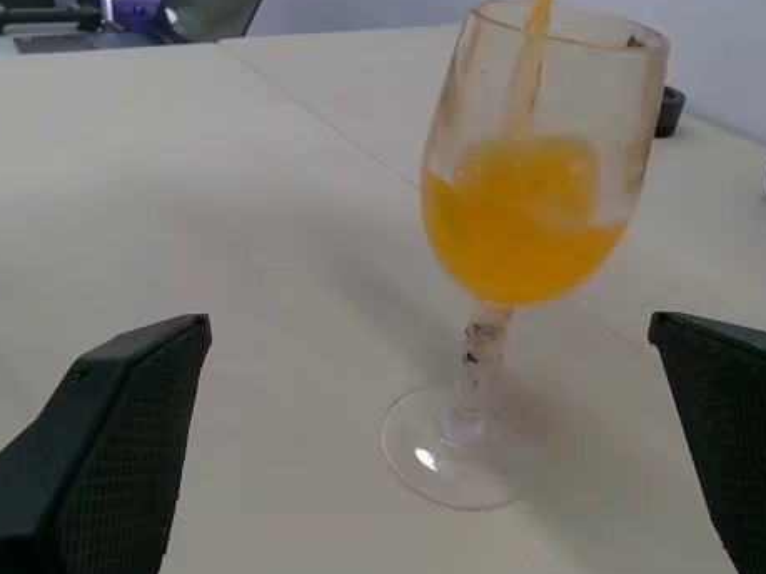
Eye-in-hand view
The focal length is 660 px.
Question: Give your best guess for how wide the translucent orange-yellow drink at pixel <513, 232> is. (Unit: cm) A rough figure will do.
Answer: about 5 centimetres

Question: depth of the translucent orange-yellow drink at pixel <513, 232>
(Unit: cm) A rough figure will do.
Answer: about 18 centimetres

